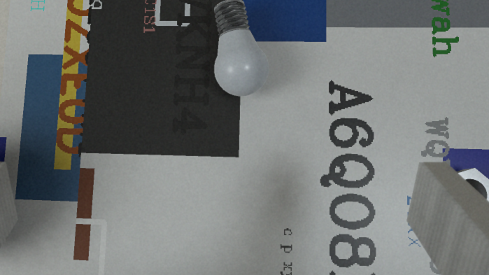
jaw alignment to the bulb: right: 0.9 cm; up: 1.5 cm
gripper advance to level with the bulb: 6.5 cm
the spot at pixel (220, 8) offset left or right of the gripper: right: 0.3 cm
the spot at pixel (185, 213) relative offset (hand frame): left: 0.9 cm; down: 4.3 cm; forward: 5.2 cm
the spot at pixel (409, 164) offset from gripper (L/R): right: 7.3 cm
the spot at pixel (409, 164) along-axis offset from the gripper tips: 5.7 cm
